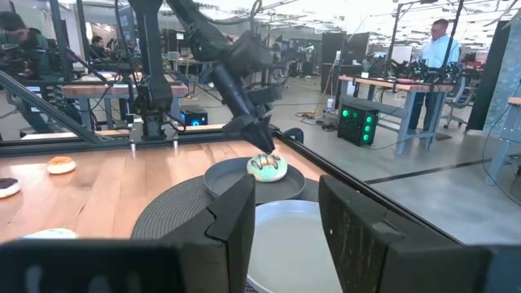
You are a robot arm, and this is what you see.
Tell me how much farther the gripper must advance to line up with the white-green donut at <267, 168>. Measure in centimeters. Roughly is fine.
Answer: 38 centimeters
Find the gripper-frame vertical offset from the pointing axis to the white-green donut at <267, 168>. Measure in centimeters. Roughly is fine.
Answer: 17 centimeters down
